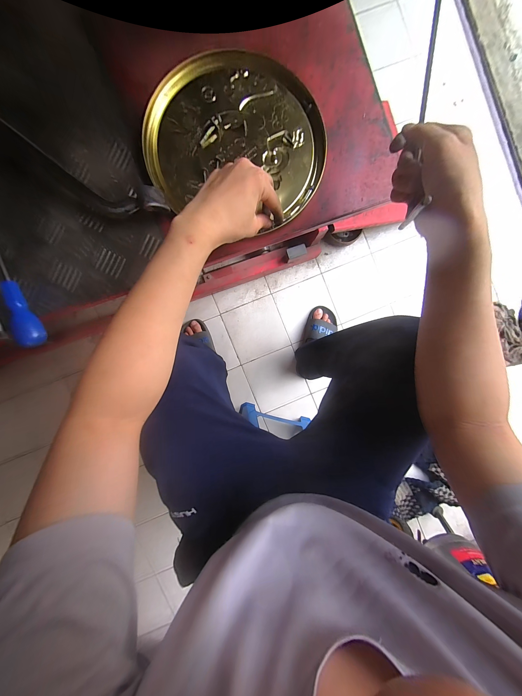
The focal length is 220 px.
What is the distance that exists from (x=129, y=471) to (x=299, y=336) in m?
0.654

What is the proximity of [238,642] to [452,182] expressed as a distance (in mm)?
416

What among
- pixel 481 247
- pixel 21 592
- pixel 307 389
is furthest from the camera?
pixel 307 389

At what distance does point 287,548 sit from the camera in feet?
0.727

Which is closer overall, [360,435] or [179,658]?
[179,658]

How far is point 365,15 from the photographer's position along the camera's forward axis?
702 mm

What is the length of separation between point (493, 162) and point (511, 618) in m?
1.234

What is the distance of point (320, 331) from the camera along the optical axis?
2.473 feet

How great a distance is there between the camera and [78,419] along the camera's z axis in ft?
0.717

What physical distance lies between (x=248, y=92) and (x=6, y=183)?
0.367m

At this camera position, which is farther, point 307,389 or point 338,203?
point 307,389

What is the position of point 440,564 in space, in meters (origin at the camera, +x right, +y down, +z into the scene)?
(0.152, 0.184, 0.190)

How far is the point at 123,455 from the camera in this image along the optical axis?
0.717 ft

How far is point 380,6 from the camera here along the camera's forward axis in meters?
0.681

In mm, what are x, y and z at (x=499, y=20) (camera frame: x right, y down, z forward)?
(829, -1138, 777)

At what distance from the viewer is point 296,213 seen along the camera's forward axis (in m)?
0.340

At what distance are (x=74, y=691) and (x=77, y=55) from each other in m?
0.638

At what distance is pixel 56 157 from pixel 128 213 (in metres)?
0.134

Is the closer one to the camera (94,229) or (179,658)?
(179,658)

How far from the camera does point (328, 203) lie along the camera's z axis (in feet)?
1.127

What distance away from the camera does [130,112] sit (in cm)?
32.8

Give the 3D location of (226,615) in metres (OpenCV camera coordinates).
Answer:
(-0.025, 0.196, 0.164)

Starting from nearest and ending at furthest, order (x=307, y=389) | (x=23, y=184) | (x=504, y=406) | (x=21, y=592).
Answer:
(x=21, y=592) → (x=504, y=406) → (x=23, y=184) → (x=307, y=389)
